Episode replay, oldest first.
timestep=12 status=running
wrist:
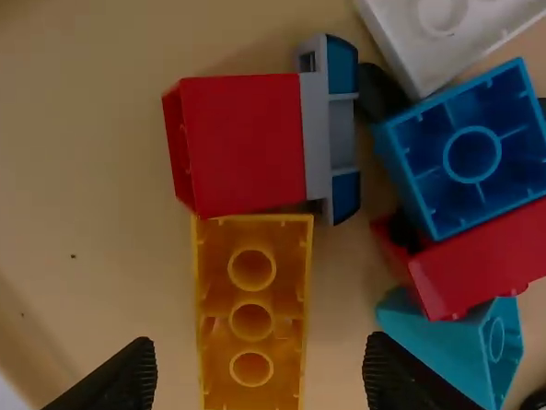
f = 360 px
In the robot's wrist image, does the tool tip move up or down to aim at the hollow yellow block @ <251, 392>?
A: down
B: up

A: down

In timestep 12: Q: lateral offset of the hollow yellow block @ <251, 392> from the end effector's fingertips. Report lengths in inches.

left by 0.1 in

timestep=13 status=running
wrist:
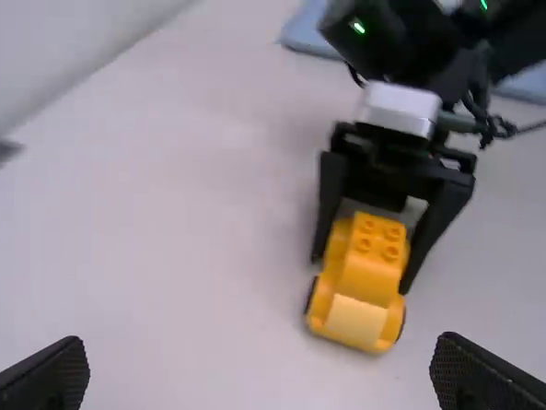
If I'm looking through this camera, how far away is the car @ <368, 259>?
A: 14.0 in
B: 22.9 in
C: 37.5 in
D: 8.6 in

D: 8.6 in

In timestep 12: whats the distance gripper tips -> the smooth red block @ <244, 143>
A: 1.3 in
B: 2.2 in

B: 2.2 in

